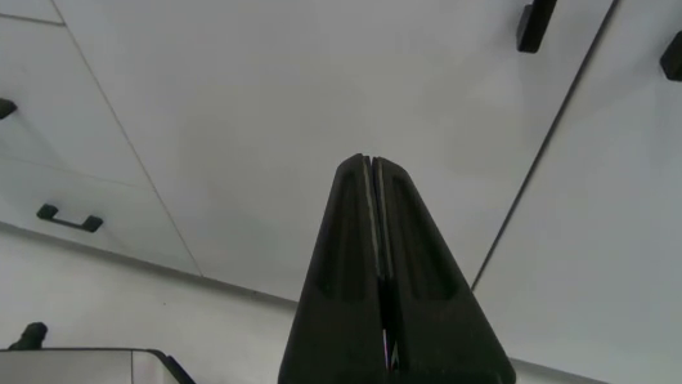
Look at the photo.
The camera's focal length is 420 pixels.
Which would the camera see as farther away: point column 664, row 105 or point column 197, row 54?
point column 197, row 54
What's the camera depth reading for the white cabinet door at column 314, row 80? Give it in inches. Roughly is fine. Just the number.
14
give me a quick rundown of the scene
White cabinet fronts with dark handles fill most of the view, which is tilted. The black gripper fingers point up into the middle from the bottom edge. A pale floor shows below the cabinets, and part of a light object with dark edging is in the lower left corner.
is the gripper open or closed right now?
The gripper looks closed, with its two fingers together.
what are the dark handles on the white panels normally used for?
pulling doors or drawers open
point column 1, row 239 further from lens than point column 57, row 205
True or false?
True
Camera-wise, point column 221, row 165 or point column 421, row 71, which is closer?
point column 421, row 71
